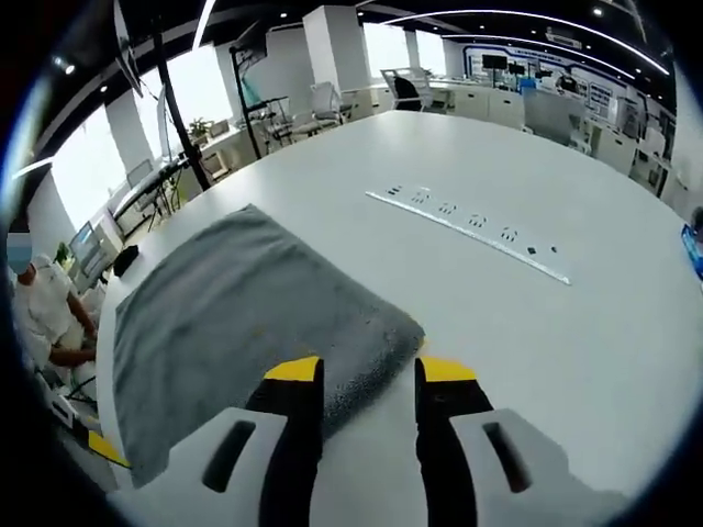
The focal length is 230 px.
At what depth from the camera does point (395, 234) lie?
25.0 centimetres

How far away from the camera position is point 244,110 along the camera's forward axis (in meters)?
1.325

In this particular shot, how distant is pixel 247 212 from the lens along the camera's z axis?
1.147ft

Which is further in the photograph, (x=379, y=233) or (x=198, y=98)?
(x=198, y=98)

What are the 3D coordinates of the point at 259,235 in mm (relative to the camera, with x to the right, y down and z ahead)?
(-140, -29, 292)

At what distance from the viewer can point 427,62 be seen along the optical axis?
165.23 inches

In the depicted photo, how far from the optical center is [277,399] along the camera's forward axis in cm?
6.6

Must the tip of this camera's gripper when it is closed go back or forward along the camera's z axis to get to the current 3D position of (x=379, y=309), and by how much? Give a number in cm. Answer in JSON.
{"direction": "forward", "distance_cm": 5.5}

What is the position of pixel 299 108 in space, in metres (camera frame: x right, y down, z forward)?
(-1.284, -2.984, 3.855)

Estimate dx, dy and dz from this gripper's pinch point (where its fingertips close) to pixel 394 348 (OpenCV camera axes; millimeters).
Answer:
(11, 10, 28)

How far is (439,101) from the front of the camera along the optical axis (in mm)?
2164

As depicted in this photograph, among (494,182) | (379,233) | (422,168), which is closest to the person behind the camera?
(379,233)

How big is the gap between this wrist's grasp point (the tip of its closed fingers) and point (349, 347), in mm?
42

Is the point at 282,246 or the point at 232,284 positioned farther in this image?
the point at 282,246

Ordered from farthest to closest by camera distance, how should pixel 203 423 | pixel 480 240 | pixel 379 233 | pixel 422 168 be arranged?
pixel 422 168, pixel 379 233, pixel 480 240, pixel 203 423

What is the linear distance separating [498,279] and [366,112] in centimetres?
409.4

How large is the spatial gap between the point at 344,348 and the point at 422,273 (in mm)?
96

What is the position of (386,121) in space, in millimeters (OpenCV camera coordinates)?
(76, -453, 683)

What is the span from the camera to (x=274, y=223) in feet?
1.006

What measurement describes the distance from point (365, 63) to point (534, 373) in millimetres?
4802

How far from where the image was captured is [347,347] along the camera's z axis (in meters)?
0.162

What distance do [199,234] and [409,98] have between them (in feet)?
7.421

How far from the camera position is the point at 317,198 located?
1.115ft

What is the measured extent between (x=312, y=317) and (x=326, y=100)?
10.601 ft

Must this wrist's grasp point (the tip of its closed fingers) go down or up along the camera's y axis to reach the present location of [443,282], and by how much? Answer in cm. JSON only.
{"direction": "up", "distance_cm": 3.3}

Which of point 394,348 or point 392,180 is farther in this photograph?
point 392,180

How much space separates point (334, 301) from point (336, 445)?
11.7 cm
